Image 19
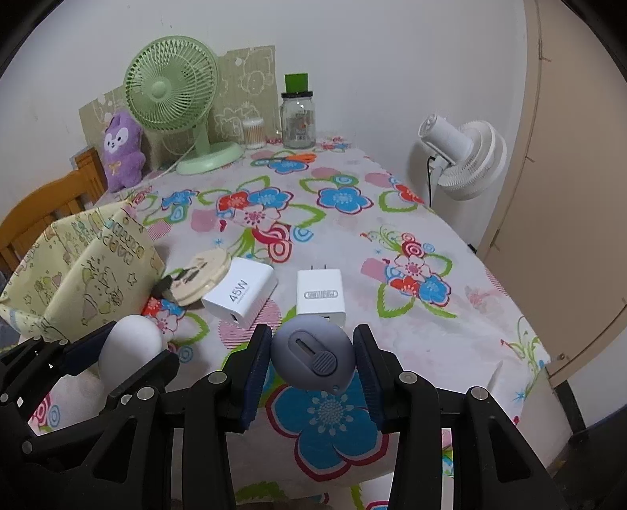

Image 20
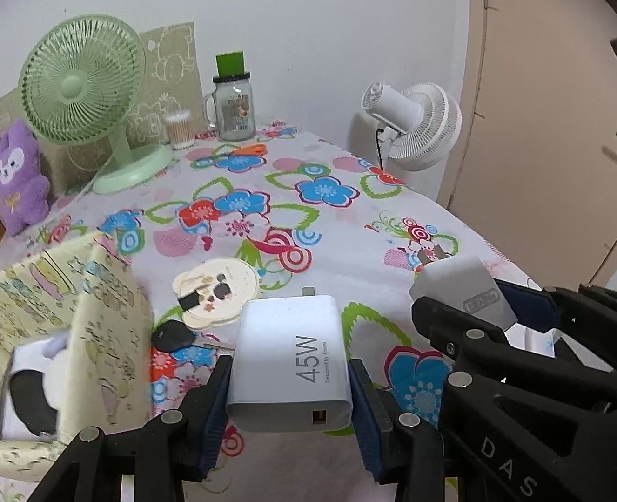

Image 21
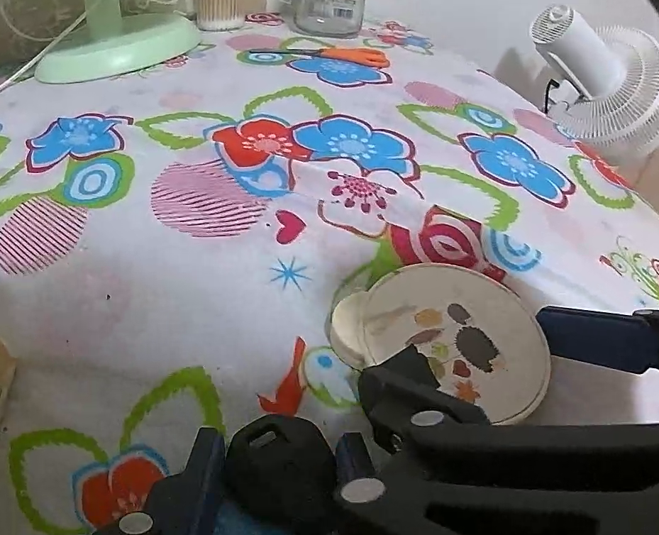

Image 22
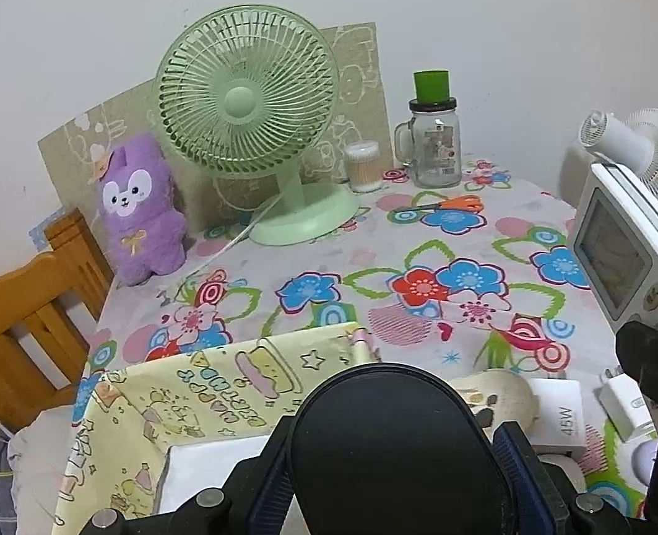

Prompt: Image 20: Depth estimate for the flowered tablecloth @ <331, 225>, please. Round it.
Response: It's 0.32 meters away.

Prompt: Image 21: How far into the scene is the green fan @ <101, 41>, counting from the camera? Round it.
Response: I'd say 0.33 meters.

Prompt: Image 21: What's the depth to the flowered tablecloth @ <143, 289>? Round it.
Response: Approximately 0.16 meters.

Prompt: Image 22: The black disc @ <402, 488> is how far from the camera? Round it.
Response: Around 0.08 meters.

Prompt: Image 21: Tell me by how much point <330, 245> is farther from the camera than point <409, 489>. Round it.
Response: 0.12 meters more distance.

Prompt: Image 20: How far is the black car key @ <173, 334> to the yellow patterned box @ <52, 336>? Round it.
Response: roughly 0.13 meters

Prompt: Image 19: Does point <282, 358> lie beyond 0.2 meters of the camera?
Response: No

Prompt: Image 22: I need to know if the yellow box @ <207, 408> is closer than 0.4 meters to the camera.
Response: Yes

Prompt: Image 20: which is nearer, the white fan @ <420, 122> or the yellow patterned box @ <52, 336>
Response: Pretty sure it's the yellow patterned box.

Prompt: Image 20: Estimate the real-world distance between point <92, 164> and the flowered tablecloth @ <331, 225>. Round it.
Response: Estimated: 0.55 meters.

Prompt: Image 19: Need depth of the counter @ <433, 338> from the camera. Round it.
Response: 0.18 meters, roughly.

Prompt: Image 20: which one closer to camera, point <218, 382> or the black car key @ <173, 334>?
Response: Going with point <218, 382>.

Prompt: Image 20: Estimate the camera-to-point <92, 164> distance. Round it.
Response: Point <92, 164> sits about 0.48 meters away.

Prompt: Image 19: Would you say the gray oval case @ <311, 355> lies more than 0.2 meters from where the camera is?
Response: No

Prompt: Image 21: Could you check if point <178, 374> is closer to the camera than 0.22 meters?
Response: Yes

